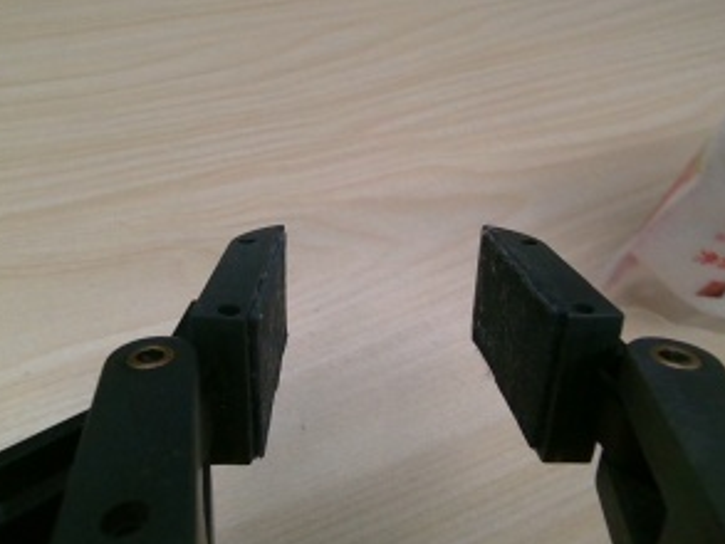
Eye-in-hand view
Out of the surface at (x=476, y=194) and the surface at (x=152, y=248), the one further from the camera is the surface at (x=476, y=194).
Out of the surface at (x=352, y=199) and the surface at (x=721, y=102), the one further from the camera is the surface at (x=721, y=102).
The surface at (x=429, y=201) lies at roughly 20.3 cm from the camera.
